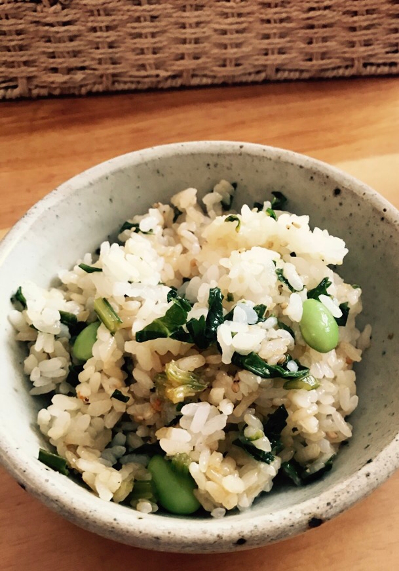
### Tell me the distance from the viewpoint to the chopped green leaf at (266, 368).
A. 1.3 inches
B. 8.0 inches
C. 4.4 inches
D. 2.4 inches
B

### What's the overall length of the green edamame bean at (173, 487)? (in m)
0.016 metres

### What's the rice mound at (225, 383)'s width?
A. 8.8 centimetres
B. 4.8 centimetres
A

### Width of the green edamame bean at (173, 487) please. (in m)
0.009 metres

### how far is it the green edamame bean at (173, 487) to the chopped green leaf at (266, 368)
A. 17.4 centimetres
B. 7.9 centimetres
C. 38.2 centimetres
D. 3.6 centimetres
D

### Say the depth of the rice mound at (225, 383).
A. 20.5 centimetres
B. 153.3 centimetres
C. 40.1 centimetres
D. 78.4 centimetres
A

